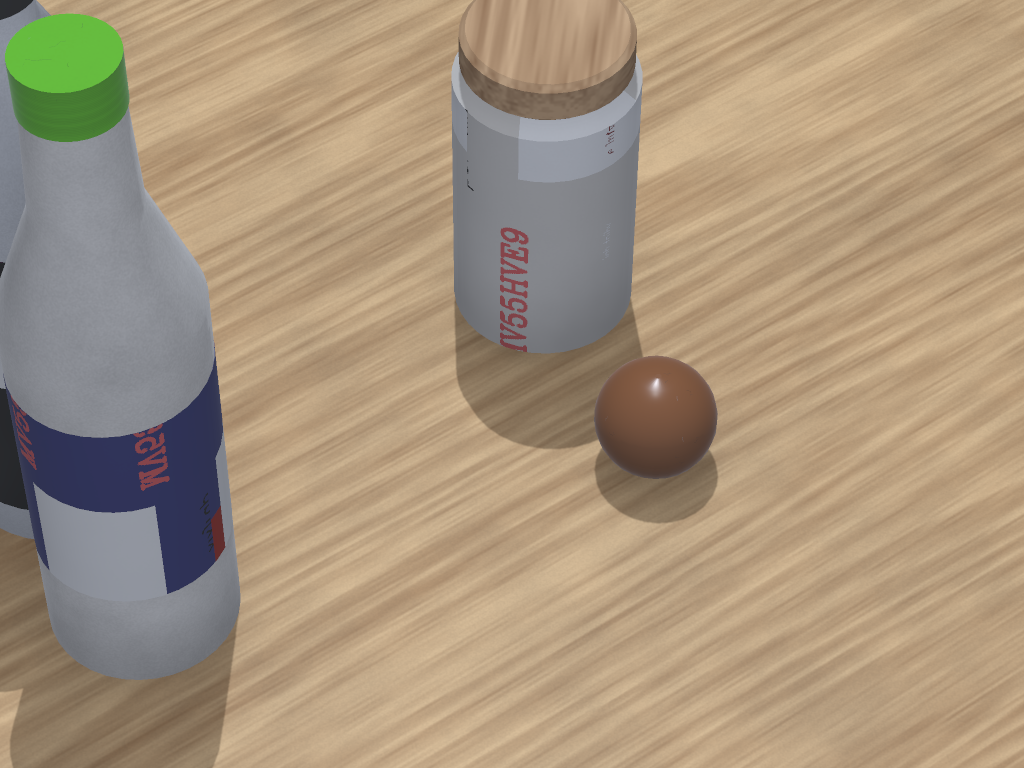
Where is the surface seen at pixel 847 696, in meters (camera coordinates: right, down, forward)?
(0.103, 0.096, 0.890)

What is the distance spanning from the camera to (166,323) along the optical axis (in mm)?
791

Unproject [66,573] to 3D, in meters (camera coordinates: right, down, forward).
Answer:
(-0.132, 0.056, 0.861)

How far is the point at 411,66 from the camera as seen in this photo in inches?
42.41

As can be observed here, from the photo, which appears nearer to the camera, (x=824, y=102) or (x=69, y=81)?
(x=69, y=81)

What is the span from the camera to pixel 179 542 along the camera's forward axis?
85.1 cm

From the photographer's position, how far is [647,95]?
1068 millimetres

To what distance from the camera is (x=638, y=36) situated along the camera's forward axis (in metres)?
1.089

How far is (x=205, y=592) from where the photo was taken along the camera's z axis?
87.7cm

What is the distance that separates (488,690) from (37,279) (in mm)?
205

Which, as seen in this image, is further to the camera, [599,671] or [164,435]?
[599,671]

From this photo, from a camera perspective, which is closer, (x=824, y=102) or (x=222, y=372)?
(x=222, y=372)

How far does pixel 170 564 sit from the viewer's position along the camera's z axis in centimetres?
85.5

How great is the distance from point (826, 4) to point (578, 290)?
209 millimetres

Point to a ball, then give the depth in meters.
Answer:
(655,417), 0.918 meters

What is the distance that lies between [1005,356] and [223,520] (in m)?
0.283

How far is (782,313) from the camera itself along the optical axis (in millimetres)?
996

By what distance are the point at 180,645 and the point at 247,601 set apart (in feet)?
0.114
